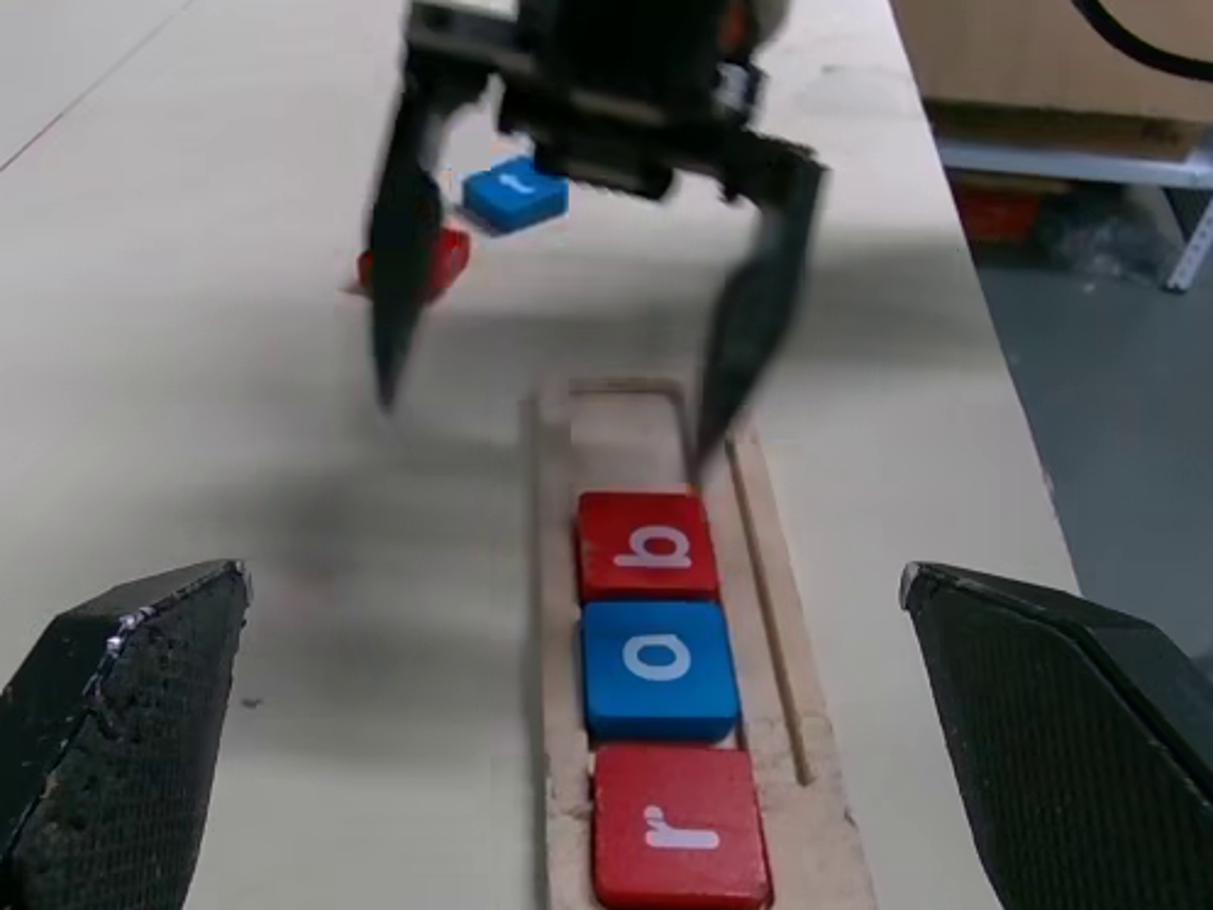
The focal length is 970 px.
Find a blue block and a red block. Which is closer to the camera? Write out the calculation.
Blue block: at (655, 657), depth ≈ 20.6 cm
Red block: at (677, 820), depth ≈ 18.0 cm
Depths: 18.0 < 20.6
Answer: red block
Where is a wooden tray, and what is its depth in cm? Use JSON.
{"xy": [601, 435], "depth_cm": 26.8}
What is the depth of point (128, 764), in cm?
7.2
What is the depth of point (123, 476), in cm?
26.3
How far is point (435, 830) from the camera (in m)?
0.19
